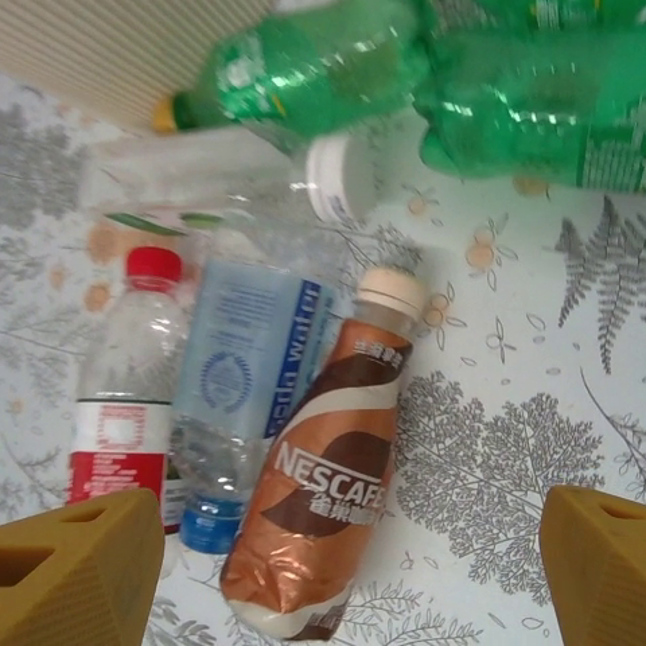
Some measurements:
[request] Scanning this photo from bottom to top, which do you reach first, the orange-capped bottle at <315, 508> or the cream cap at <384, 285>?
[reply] The orange-capped bottle
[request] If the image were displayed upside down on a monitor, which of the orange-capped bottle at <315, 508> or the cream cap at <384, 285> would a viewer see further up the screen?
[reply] The orange-capped bottle
